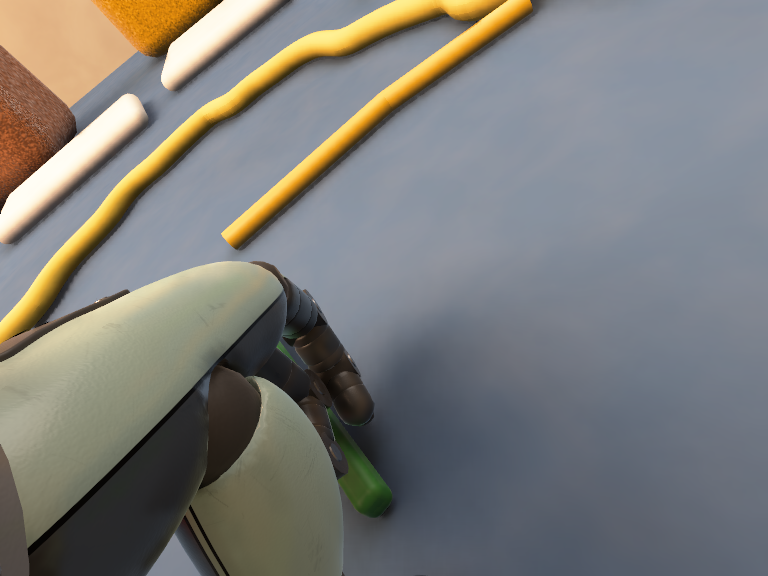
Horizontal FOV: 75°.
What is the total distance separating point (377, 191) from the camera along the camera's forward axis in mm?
307

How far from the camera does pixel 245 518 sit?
83 mm

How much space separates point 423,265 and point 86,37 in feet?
9.955

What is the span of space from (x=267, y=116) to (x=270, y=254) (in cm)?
23.9

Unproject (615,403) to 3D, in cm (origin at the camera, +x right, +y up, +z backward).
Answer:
(7.1, -3.6, -15.5)

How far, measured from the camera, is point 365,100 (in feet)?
1.320

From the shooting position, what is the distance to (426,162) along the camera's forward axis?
0.976 ft

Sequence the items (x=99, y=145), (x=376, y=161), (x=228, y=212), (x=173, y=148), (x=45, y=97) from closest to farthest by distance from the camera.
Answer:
(x=376, y=161), (x=228, y=212), (x=173, y=148), (x=99, y=145), (x=45, y=97)

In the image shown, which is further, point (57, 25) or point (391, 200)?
point (57, 25)

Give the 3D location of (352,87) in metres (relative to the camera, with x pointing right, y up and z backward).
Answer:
(-0.027, 0.173, -0.435)

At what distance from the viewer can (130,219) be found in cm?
54.1

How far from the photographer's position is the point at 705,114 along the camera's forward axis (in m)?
0.207

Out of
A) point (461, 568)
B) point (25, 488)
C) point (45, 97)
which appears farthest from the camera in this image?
point (45, 97)

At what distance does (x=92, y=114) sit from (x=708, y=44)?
4.540ft

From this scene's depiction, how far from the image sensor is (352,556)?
0.170 meters

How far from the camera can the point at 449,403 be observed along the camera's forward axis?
187 mm

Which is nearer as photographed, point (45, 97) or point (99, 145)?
point (99, 145)

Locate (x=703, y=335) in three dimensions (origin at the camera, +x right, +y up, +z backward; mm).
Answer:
(98, -15, -154)

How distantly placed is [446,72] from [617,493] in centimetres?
29.7

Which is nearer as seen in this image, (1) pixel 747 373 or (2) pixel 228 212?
(1) pixel 747 373

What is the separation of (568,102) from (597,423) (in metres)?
0.177

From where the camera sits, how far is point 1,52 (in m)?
1.019

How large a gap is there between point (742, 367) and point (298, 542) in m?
0.131
